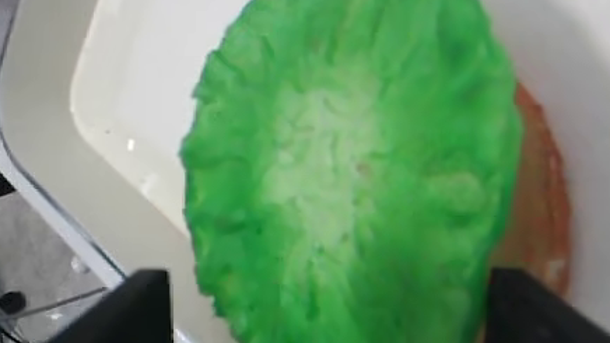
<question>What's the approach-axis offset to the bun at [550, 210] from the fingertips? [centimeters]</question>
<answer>3.9cm</answer>
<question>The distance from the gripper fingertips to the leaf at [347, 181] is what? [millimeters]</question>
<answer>25mm</answer>
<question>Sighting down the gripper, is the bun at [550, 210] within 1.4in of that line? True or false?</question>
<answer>False</answer>
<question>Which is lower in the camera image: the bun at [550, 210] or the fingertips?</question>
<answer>The fingertips</answer>
